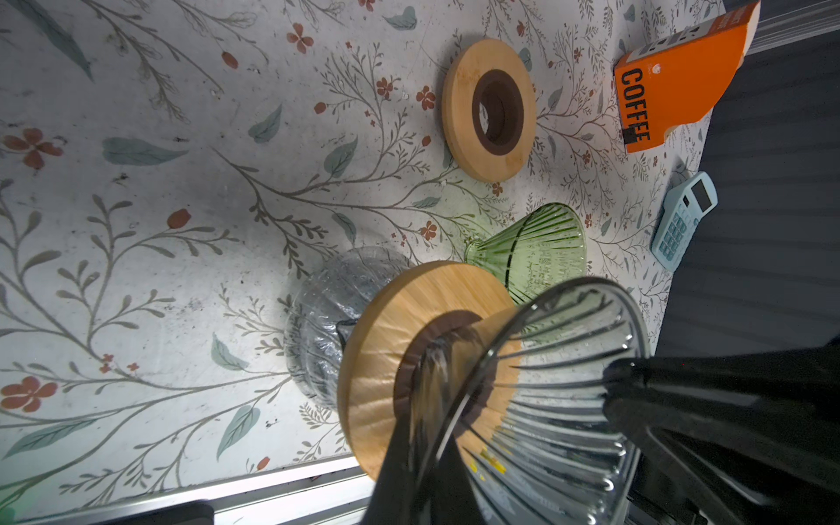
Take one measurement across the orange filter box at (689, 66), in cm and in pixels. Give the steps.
Physical size: about 9.0 cm
Opposite edges: (676, 33), (708, 112)
Apparent size = sqrt((708 - 676)^2 + (112 - 33)^2) = 85 px
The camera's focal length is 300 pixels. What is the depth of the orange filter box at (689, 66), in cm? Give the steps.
Distance = focal length * physical size / apparent size = 300 * 9.0 / 85 = 31.8 cm
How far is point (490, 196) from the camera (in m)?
0.285
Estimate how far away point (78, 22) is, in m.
0.129
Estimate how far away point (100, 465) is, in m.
0.154
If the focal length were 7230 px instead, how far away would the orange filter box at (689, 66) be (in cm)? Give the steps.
Distance = focal length * physical size / apparent size = 7230 * 9.0 / 85 = 765.5 cm
